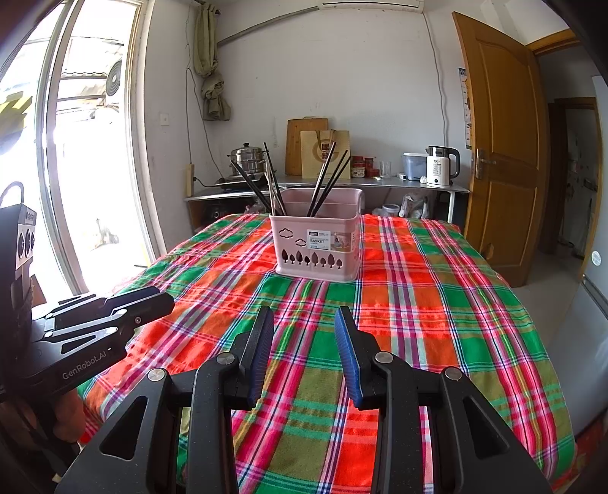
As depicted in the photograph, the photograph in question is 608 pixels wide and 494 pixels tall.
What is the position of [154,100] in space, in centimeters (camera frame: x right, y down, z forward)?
(-93.4, -98.3, 101.3)

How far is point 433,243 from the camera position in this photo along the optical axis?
0.495m

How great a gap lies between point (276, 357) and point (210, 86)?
1.952 meters

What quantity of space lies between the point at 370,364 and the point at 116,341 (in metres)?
0.131

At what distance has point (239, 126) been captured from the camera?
1644 millimetres

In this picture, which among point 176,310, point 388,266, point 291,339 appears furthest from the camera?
point 388,266

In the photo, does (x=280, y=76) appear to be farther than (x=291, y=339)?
Yes

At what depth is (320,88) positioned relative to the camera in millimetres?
1406

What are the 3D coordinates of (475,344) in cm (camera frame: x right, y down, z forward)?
(22.0, 11.2, 22.0)

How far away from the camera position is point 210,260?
476 millimetres

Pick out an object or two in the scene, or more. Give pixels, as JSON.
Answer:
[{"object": "counter", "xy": [342, 184]}]

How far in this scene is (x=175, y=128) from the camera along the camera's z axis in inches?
48.98

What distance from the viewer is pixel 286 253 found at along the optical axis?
0.406m

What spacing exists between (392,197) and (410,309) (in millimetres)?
1478

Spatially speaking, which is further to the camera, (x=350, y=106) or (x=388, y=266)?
(x=350, y=106)

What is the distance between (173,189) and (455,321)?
5.326ft

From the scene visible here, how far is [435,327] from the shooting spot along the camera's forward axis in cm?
26.2

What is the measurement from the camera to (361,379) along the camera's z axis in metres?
0.070
